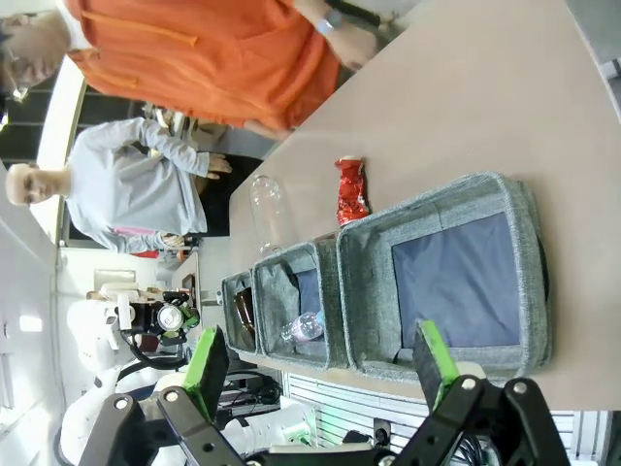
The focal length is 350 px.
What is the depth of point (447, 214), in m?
0.44
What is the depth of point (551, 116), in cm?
32.0
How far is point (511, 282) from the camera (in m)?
0.36
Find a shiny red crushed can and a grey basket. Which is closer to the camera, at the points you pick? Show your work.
Shiny red crushed can: at (352, 203), depth ≈ 59.9 cm
Grey basket: at (477, 198), depth ≈ 40.0 cm
Compare the depths: 40.0 < 59.9
Closer to the camera: grey basket
